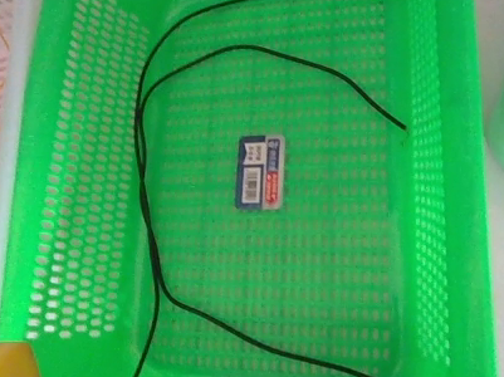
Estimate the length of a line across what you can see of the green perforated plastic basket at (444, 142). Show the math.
Real size: about 25.7 cm
Opposite edges: (14, 192), (485, 192)
Size in pixels = 485 - 14 = 471 px
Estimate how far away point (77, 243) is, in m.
0.321
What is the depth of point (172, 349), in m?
0.342
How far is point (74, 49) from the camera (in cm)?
33.2
